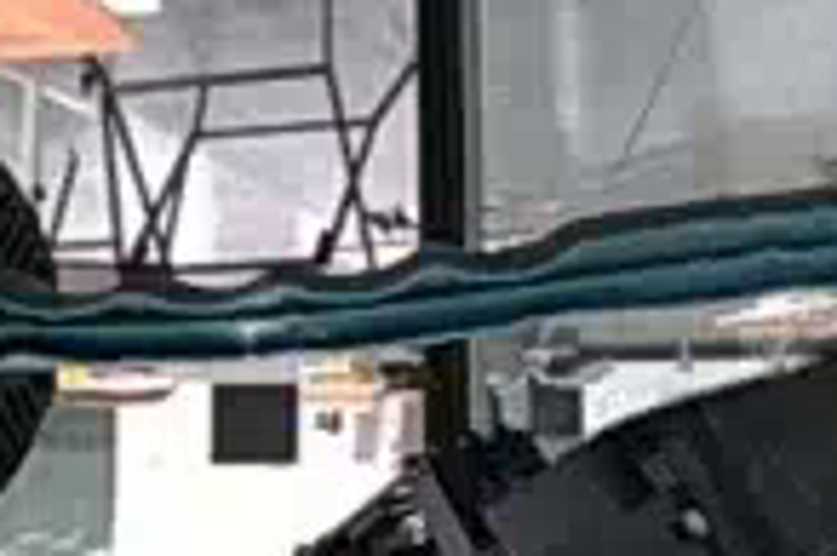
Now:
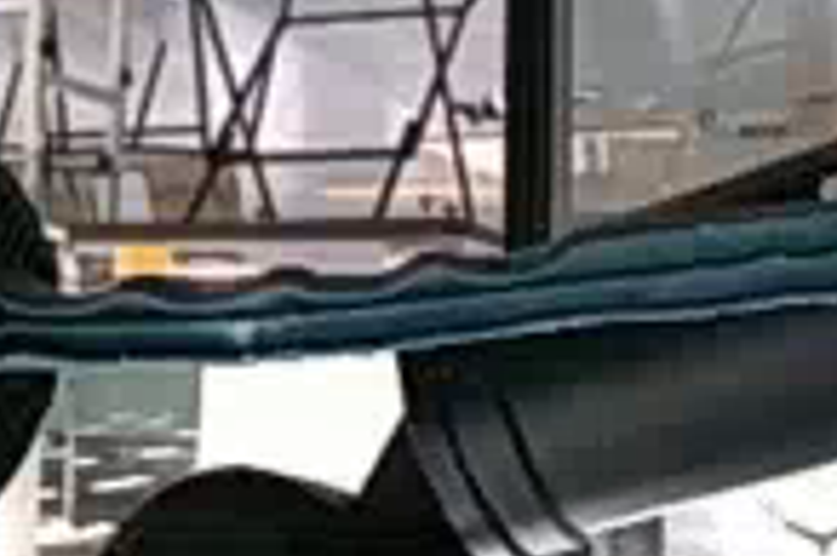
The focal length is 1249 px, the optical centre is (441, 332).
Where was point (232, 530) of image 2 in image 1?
moved
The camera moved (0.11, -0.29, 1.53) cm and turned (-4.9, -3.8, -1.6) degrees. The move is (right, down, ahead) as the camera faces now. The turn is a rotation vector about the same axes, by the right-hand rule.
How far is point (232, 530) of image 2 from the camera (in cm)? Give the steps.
Match in image 1: it moved, so can't triangulate
Depth: about 29.1 cm
